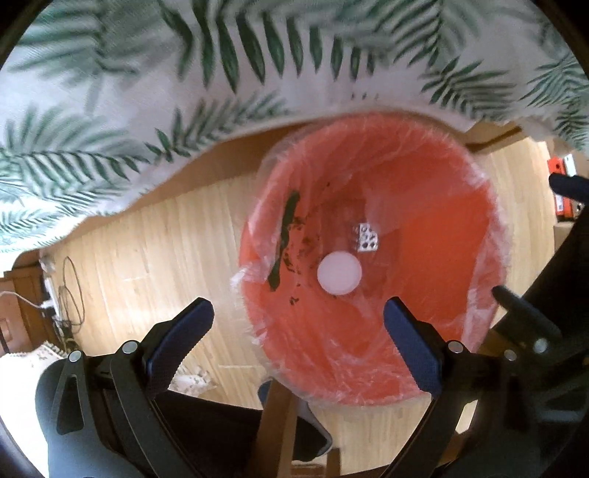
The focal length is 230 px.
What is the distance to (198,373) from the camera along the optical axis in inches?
20.26

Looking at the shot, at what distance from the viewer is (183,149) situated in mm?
144

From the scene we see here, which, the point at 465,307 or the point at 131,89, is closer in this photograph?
the point at 131,89

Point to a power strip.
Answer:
(53, 290)

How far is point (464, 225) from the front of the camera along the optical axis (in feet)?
0.741

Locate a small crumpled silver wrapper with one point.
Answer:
(367, 238)

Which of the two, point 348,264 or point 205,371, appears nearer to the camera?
point 348,264

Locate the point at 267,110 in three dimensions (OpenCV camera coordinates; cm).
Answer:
(-1.7, -9.0, 13.9)

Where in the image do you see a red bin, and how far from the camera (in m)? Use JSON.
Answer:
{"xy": [444, 270], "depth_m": 0.269}

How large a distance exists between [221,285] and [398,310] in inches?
18.07

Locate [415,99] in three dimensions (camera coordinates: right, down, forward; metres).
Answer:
(0.092, -0.105, 0.127)

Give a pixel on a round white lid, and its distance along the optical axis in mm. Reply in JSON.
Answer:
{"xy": [338, 272], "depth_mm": 383}

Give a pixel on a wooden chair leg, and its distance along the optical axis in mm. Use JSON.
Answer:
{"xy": [275, 434], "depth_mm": 229}

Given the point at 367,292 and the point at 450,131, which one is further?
the point at 367,292

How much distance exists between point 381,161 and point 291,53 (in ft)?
0.573

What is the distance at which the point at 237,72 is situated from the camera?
8.9 cm

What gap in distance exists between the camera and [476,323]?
0.184m

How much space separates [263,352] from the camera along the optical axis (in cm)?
19.1

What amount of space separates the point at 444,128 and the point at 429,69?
0.097 m

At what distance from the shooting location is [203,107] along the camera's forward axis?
0.107m

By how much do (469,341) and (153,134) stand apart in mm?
350

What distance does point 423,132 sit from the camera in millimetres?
168
